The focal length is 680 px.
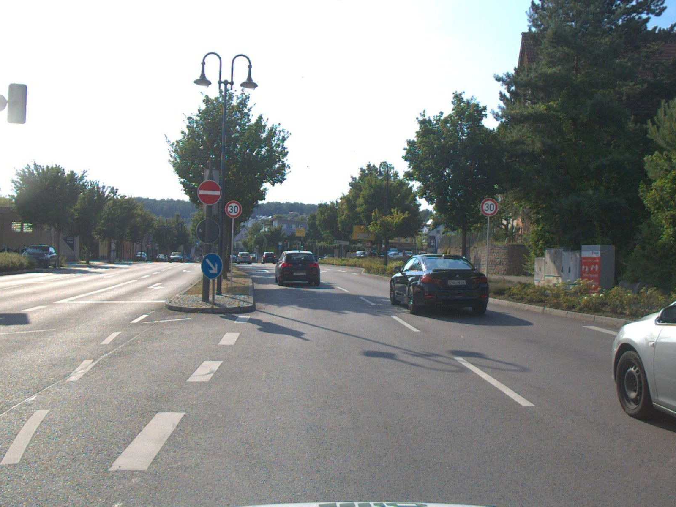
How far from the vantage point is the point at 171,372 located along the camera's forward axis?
27.2 feet

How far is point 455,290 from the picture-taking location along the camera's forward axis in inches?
604

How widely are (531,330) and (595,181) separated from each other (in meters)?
12.2

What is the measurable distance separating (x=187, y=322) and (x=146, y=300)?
5.79 metres

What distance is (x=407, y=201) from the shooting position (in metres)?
53.4

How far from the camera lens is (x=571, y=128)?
25.6 metres

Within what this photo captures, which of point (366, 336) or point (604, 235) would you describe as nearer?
point (366, 336)

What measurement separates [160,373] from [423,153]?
19.2m

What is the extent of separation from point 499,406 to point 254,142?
2279cm

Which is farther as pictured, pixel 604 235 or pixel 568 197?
pixel 568 197

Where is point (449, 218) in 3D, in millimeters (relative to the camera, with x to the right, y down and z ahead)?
(4324, -1299, 26462)

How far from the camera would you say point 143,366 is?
879 cm

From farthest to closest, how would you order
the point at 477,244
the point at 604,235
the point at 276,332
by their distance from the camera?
1. the point at 477,244
2. the point at 604,235
3. the point at 276,332

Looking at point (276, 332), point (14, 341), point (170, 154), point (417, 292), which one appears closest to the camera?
point (14, 341)

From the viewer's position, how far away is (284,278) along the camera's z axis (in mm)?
28289

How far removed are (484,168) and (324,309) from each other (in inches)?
423

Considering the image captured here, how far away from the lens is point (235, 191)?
92.0 ft

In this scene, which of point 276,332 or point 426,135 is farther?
point 426,135

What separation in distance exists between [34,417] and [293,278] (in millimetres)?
22201

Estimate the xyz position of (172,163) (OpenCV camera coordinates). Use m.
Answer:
(-7.13, -3.68, 29.31)

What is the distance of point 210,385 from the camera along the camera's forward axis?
762cm

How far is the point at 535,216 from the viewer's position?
1099 inches

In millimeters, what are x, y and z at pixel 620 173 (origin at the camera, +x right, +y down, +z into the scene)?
(10544, -2856, 25489)
